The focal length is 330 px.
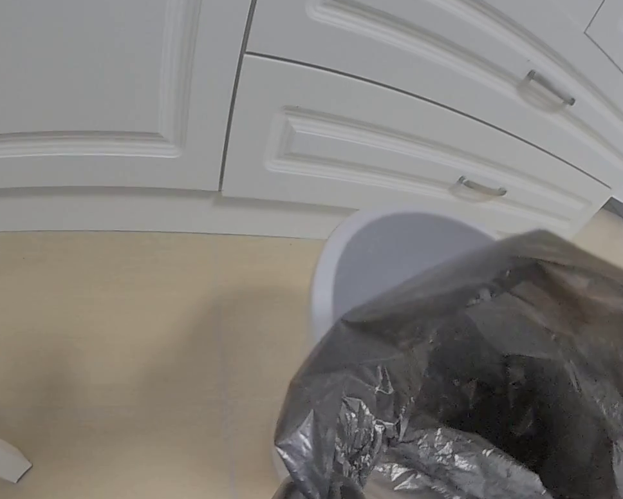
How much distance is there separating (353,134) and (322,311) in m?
0.322

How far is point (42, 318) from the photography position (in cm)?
32.5

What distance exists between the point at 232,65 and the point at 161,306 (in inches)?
11.20

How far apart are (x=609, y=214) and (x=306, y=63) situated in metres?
2.152

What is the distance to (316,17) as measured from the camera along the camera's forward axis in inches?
12.03

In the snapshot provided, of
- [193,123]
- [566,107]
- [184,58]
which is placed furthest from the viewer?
[566,107]

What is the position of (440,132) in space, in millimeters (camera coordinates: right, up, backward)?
(173, 164, -434)

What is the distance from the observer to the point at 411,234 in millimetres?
249

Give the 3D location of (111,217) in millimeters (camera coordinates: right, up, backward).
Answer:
(-276, 52, -426)

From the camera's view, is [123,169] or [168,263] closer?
[123,169]

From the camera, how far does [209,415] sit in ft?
1.019

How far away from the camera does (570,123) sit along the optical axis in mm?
445

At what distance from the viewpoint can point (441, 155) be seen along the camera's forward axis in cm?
46.3

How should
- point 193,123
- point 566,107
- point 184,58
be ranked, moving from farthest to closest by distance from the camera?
1. point 566,107
2. point 193,123
3. point 184,58

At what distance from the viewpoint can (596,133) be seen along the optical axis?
1.521ft

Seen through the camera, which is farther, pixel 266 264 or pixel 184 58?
pixel 266 264

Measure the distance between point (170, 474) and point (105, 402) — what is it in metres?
0.101

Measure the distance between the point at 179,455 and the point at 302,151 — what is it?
1.224ft

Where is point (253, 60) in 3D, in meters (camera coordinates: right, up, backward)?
(-0.060, 0.196, -0.325)

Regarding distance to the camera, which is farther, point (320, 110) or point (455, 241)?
point (320, 110)

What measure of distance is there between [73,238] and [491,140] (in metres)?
0.617

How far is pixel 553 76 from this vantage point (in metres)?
0.381

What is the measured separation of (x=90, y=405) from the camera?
279 mm
